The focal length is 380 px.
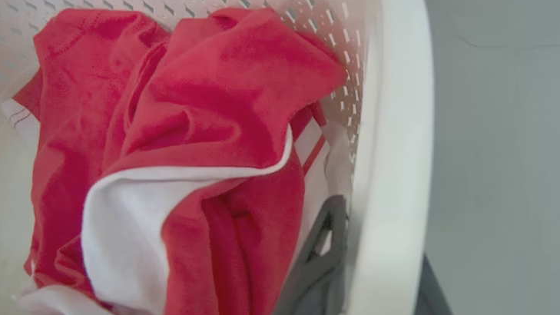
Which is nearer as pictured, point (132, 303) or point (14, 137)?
point (132, 303)

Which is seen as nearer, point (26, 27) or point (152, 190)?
point (152, 190)

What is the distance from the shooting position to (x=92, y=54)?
9.41 inches

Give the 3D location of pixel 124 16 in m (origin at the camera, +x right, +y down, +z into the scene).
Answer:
(-0.079, -0.073, 0.220)

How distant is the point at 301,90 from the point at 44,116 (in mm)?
178

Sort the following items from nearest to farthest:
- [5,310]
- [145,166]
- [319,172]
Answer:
[145,166] → [319,172] → [5,310]

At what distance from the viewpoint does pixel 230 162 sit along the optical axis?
0.414 feet

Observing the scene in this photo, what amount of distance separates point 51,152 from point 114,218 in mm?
123

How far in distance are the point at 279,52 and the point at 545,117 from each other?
138 mm

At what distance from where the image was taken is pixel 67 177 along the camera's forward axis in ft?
0.731

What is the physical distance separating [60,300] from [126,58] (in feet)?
0.402

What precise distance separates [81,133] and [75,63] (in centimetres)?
4.2

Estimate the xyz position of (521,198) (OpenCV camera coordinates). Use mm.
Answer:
(121, 21, 175)

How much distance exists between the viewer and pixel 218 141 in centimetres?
13.1

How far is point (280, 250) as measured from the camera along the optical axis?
0.148 m

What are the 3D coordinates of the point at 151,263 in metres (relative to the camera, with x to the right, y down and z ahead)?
(-0.041, 0.035, 0.135)

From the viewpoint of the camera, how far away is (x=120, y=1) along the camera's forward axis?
0.220 m

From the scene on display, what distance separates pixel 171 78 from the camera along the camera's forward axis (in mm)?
144

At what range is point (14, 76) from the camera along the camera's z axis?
10.87 inches

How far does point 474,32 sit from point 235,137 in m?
0.151

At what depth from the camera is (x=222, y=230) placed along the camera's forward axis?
14.0cm

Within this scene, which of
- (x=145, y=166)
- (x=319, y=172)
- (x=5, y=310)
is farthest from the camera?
(x=5, y=310)

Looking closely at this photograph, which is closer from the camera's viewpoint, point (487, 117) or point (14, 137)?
point (487, 117)
